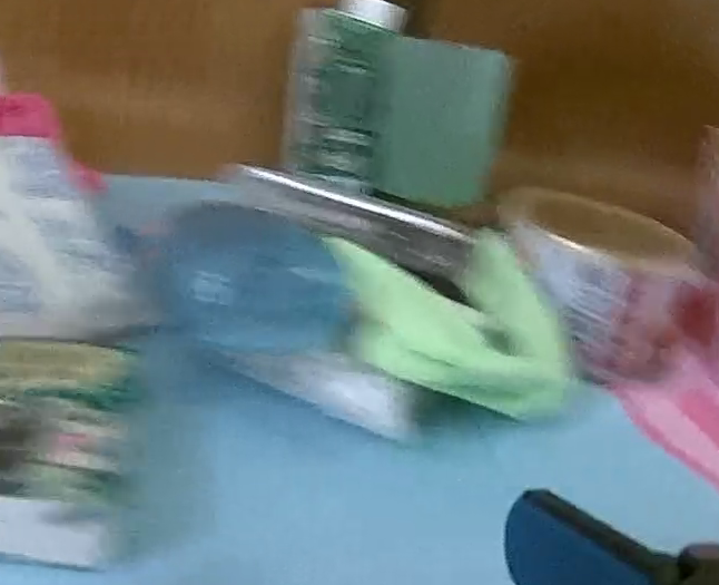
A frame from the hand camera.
Operator: Need depth of point (598, 300) from the camera. Measure in metres. Just the number.
Robot: 0.310
Operator: What's the 3D distance point (598, 300) to point (61, 169), in metres? Just the number.
Robot: 0.218
Operator: Point (316, 194) is how far from point (375, 387), in metres? Just the number.
Robot: 0.135
